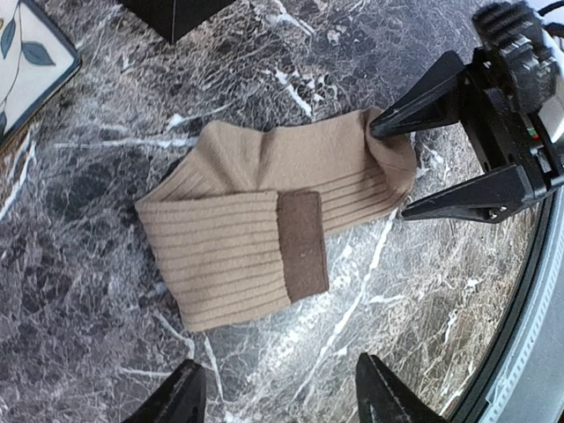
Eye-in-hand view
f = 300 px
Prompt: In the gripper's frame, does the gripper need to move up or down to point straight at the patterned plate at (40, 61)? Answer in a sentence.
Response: In the tool frame, pointing straight at the patterned plate at (40, 61) requires the gripper to move up.

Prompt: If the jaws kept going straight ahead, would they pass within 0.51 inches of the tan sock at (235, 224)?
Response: No.

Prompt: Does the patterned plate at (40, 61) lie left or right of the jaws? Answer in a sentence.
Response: Aligning the TCP with the patterned plate at (40, 61) requires a shift to the left.

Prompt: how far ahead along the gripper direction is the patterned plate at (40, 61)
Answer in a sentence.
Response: In the gripper's forward direction, the gap from the tips to the patterned plate at (40, 61) measures 4 inches.

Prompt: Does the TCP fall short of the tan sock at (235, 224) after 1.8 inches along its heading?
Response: Yes.

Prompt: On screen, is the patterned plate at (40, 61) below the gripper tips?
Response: No.

